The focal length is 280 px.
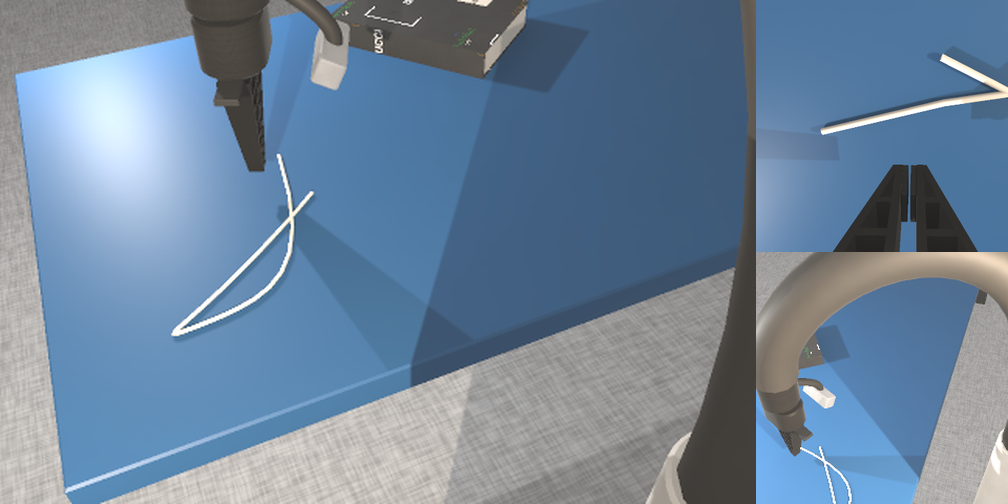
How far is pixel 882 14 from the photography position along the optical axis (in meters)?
0.119

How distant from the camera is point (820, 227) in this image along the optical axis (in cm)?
17.3

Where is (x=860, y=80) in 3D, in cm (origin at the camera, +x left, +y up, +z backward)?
(1.0, 2.1, -13.2)

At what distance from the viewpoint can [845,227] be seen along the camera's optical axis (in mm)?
171

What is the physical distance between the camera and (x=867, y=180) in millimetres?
155

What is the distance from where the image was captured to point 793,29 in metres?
0.127

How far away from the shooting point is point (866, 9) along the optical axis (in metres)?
0.120

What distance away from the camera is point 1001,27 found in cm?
11.4

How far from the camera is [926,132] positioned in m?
0.139

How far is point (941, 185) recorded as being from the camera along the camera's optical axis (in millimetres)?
150
